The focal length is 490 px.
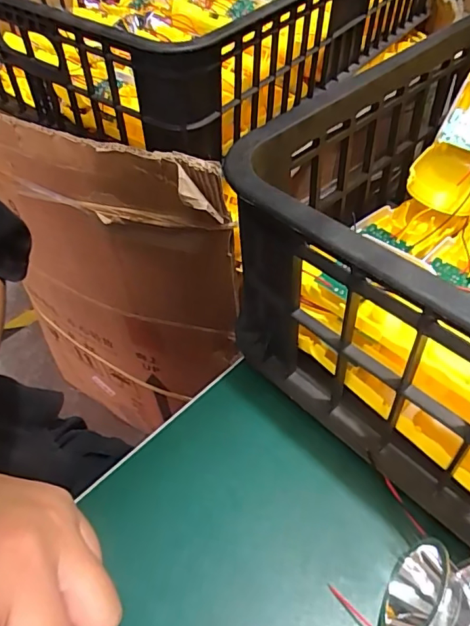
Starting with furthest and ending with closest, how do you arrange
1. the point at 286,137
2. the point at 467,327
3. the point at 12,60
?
the point at 12,60 → the point at 286,137 → the point at 467,327

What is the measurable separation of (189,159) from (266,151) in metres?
0.168

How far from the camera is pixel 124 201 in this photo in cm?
45.1

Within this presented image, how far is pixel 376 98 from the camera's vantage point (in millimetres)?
285

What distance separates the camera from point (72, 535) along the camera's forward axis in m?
0.197

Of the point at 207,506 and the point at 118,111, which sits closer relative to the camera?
the point at 207,506

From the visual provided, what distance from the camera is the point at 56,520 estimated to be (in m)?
0.195

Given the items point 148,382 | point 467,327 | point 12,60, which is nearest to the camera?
point 467,327

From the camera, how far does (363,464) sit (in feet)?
0.879

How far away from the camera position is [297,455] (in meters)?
0.280

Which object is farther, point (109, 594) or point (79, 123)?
point (79, 123)

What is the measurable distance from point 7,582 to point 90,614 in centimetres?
3.4

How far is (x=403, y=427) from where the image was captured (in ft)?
0.850

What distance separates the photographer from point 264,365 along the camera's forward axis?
30.6 cm

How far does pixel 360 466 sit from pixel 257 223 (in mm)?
141

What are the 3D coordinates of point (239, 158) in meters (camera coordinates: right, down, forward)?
(0.002, -0.072, 0.223)

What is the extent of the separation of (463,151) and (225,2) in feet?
1.183

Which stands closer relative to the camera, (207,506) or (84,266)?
(207,506)

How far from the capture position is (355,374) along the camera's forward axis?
27.2 centimetres

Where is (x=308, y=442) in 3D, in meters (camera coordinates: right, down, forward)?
(0.041, 0.071, 0.283)

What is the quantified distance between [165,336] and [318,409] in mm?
364

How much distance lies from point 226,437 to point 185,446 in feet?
0.078

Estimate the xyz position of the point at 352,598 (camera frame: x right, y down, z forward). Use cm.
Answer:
(5.3, 12.8, 23.6)
